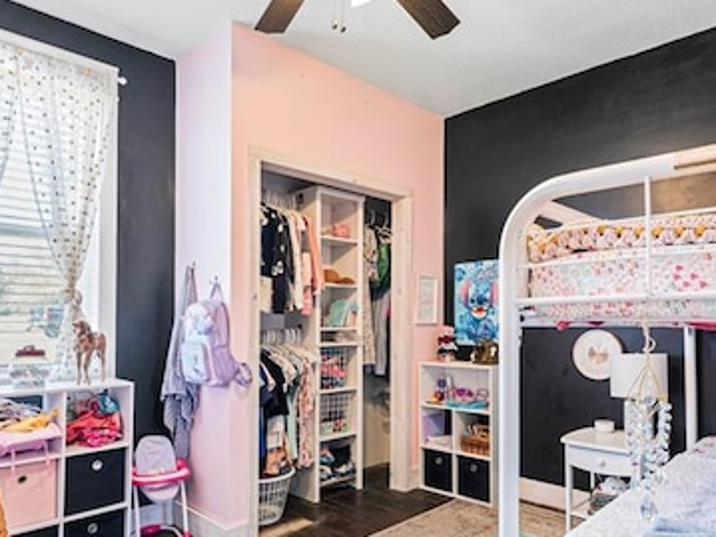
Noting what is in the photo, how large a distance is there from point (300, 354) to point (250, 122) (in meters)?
1.42

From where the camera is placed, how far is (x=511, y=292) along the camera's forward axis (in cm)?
130

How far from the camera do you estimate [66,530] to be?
2387mm

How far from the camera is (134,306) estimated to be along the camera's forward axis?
3055mm

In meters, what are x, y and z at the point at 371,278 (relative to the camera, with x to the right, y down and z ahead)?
(0.12, 0.09, 4.05)

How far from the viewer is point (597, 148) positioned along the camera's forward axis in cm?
324

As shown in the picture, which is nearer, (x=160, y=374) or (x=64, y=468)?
(x=64, y=468)

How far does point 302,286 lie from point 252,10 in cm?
152

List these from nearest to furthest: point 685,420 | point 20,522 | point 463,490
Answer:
1. point 20,522
2. point 685,420
3. point 463,490

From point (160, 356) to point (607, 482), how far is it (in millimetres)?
2589

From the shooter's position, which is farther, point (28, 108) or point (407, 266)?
point (407, 266)

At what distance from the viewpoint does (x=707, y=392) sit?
2647 mm

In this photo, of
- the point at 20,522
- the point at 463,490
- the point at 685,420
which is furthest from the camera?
the point at 463,490

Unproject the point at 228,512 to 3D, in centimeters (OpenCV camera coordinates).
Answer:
(-66, 127, 269)

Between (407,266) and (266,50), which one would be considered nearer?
(266,50)

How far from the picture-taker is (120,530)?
2535mm

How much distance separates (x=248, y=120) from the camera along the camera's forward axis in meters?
2.92

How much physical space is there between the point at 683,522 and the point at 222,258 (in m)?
2.31

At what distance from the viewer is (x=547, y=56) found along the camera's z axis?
3176 millimetres

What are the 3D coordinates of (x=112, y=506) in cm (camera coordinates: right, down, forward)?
(-117, 115, 252)

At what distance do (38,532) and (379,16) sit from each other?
2.90 m

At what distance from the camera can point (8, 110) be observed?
270cm

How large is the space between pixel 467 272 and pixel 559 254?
2.46 metres
